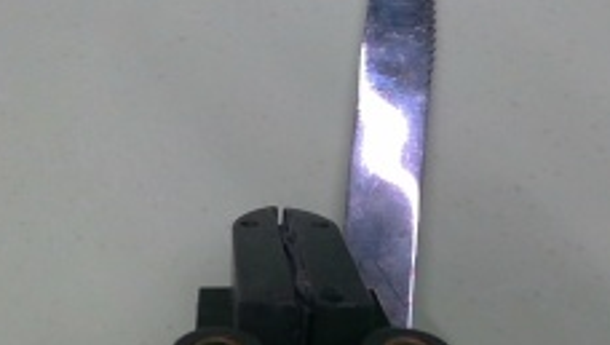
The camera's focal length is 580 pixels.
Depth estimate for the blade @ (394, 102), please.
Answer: 129 mm
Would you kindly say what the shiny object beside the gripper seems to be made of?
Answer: It seems to be made of metal.
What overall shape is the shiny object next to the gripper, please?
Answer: Long, narrow and flat
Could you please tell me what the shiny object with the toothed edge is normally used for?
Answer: Cutting things
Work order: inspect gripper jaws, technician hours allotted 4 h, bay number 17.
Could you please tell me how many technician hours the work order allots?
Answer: The work order allots 4 hours.
